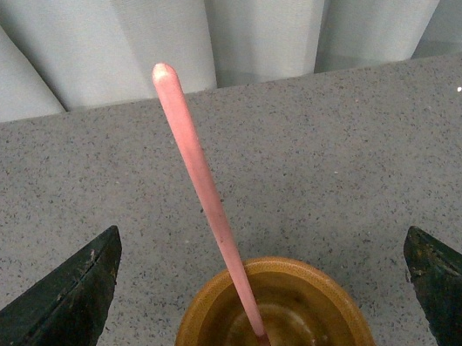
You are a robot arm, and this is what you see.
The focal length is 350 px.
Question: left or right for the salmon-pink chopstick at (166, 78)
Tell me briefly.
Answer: Hmm, left.

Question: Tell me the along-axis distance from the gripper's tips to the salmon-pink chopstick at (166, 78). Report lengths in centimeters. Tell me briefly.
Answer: That'd be 1.9 centimeters.

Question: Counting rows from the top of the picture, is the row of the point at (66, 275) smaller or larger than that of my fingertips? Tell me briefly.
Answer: The row number is larger for the point at (66, 275).

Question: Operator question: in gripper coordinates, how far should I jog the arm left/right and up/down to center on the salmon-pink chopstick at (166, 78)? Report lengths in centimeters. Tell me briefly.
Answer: Move the gripper 2.5 centimeters left and 4.0 centimeters up.

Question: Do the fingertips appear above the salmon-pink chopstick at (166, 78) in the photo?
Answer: No.

